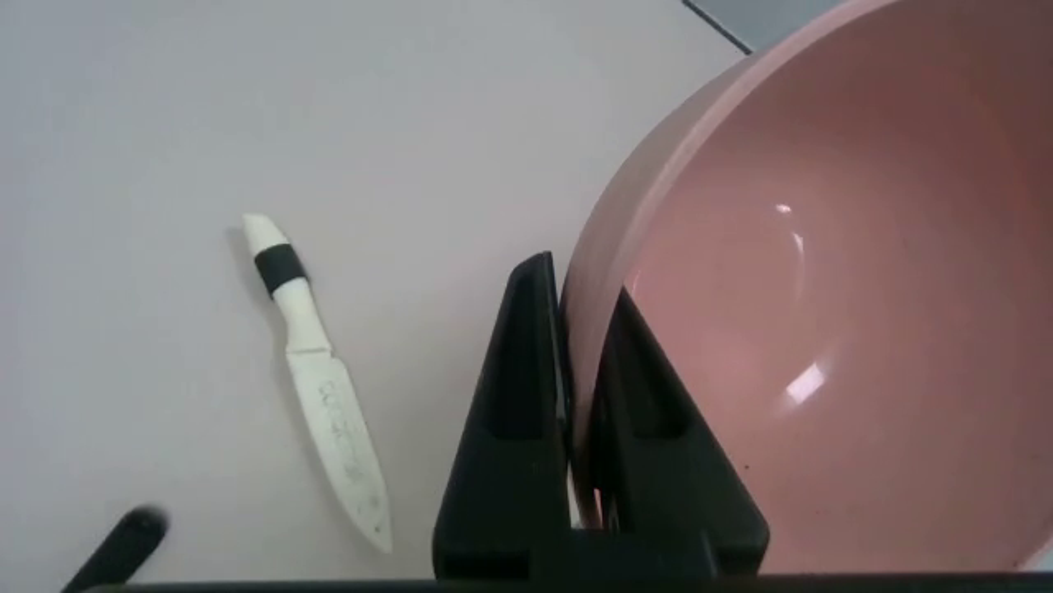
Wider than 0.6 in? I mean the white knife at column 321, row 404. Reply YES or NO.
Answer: YES.
